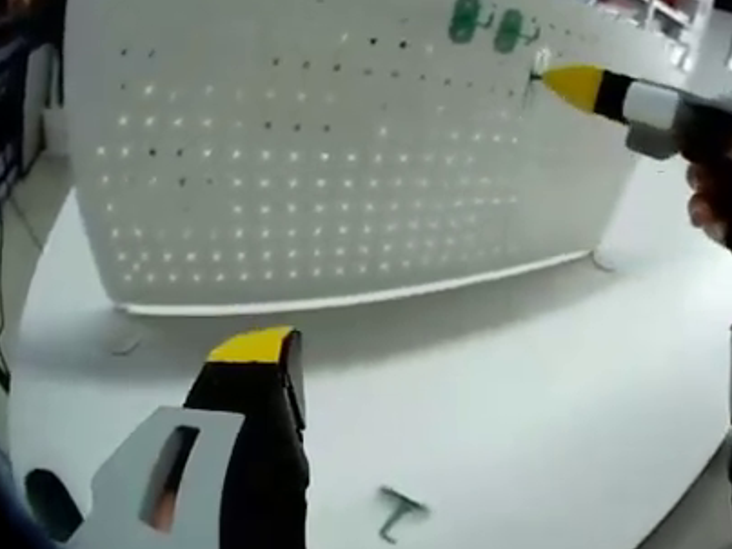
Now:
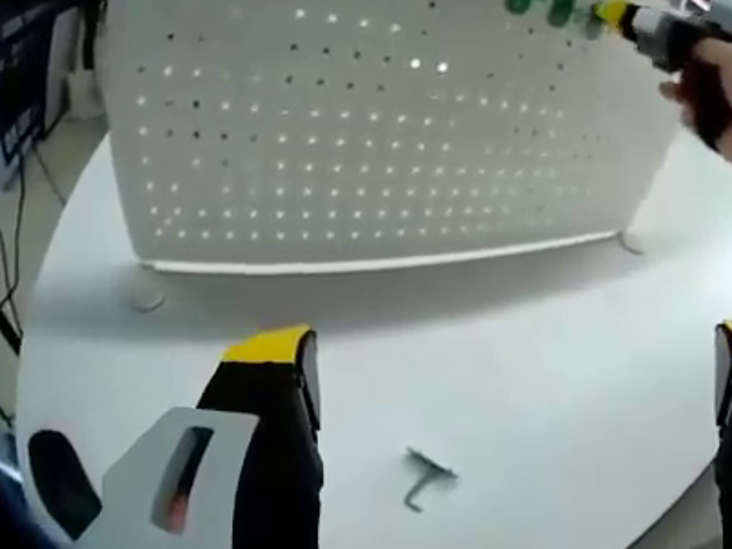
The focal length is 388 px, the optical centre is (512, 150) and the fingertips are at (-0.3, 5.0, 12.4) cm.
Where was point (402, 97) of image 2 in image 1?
[360, 134]
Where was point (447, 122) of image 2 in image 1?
[399, 157]
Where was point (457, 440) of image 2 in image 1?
[431, 472]
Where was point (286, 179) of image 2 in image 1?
[244, 221]
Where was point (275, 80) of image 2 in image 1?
[230, 124]
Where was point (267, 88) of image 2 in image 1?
[222, 132]
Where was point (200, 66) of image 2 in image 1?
[155, 114]
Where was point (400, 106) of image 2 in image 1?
[357, 144]
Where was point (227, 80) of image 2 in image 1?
[182, 126]
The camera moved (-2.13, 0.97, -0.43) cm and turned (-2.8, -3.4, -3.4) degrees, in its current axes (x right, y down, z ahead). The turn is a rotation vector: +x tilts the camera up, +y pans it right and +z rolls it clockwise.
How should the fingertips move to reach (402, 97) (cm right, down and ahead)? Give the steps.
In image 1: (360, 134)
Lens distortion: too large to triangulate
Depth ≈ 32.0 cm
Right of the camera ≈ -9.5 cm
Down from the camera ≈ -4.6 cm
Offset = (right, down, depth) − fingertips = (-9.5, -4.6, 32.0) − (-0.3, 5.0, 12.4) = (-9.2, -9.6, 19.6) cm
If I closed now, would that point be between the fingertips? no
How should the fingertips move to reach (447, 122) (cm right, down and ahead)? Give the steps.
In image 1: (399, 157)
Lens distortion: too large to triangulate
Depth ≈ 35.7 cm
Right of the camera = (x − centre x) × depth / focal length = (447 − 512) × 35.7 / 388 = -6.0 cm
Down from the camera = (y − centre y) × depth / focal length = (122 − 150) × 35.7 / 388 = -2.6 cm
Offset = (right, down, depth) − fingertips = (-6.0, -2.6, 35.7) − (-0.3, 5.0, 12.4) = (-5.7, -7.6, 23.3) cm
If I closed now, would that point be between the fingertips? no
